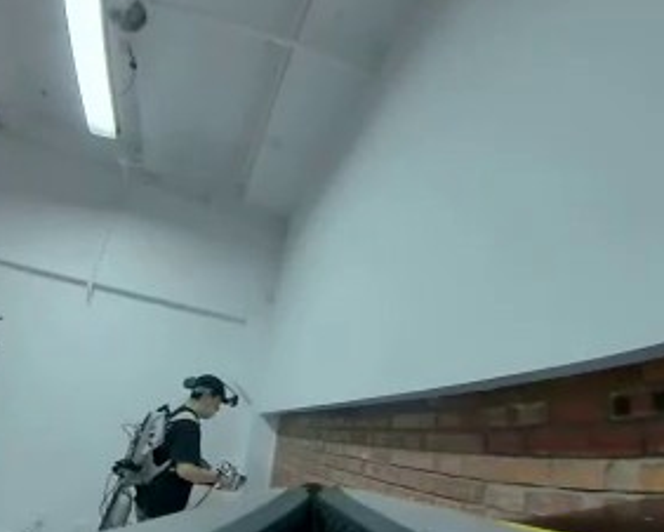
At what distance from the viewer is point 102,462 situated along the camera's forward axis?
1981 mm

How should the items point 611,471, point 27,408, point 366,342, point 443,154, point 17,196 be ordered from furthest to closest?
point 17,196 > point 27,408 > point 366,342 > point 443,154 > point 611,471

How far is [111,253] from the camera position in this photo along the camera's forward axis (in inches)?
101.12

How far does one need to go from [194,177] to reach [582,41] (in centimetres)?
291.4

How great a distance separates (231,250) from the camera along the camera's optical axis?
2955 mm

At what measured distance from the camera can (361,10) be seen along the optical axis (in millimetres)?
1547

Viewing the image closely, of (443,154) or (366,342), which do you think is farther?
(366,342)

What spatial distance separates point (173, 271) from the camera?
2.708 m

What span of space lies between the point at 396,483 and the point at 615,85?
43.20 inches

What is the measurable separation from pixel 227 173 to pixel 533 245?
2.695 m

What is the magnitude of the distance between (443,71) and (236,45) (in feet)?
4.408

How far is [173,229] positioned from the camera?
2834mm

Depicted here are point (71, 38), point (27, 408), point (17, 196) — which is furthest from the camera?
point (17, 196)

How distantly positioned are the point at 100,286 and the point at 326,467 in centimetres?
217.4

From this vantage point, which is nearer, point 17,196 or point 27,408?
point 27,408

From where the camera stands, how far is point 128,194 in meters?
2.792

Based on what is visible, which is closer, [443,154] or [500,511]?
[500,511]

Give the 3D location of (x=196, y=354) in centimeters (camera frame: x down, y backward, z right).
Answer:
(65.9, -254.1, -103.3)

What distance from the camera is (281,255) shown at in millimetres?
3086

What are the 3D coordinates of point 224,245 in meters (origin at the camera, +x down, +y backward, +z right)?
(-0.181, -2.947, -0.901)

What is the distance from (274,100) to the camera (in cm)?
205.2

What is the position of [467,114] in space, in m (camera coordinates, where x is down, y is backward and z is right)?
(-0.406, -0.900, 0.356)

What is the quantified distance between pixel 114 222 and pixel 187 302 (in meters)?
0.928
